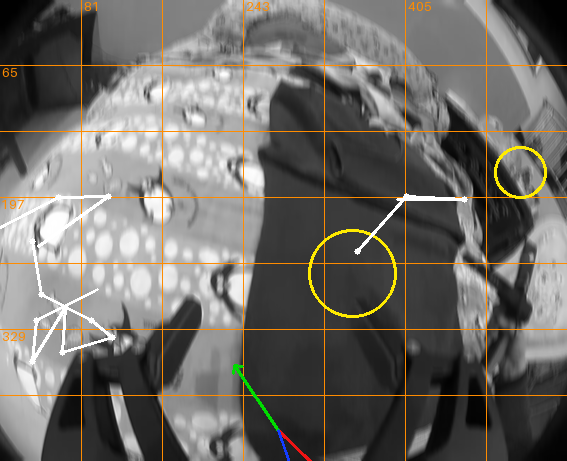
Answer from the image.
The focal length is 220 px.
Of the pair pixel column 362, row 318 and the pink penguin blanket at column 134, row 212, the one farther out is the pink penguin blanket at column 134, row 212.
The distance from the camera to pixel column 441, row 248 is 29.6 cm.
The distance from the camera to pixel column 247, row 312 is 17.0 cm.
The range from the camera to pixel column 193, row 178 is 20.9 cm.
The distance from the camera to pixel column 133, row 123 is 19.3 cm.
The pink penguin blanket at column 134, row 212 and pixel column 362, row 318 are 19.4 cm apart.
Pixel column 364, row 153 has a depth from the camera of 30.4 cm.
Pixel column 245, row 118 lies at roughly 27.8 cm from the camera.
